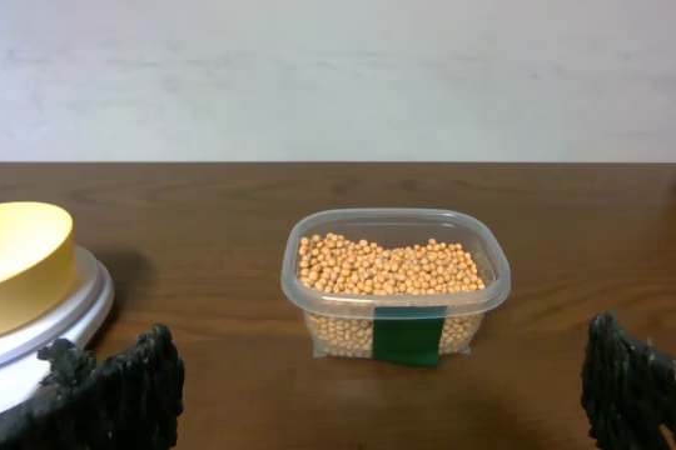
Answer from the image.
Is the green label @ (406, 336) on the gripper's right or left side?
right
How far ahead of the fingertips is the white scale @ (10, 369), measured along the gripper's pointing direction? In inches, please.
approximately 4.8 in
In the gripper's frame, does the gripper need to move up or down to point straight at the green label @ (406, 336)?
down
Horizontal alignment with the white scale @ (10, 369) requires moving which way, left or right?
left
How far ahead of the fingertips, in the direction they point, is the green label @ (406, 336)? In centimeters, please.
approximately 14.4 cm
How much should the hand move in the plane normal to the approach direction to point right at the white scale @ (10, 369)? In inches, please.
left 9.1 in; down 4.8 in
